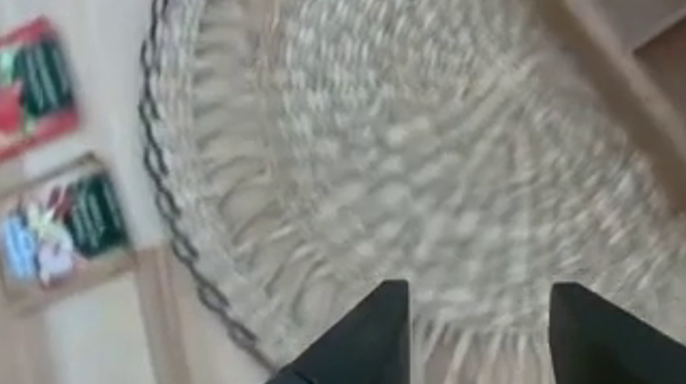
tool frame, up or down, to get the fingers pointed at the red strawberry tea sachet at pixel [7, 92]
Down.

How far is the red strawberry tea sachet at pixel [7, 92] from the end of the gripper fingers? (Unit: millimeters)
Approximately 365 millimeters.

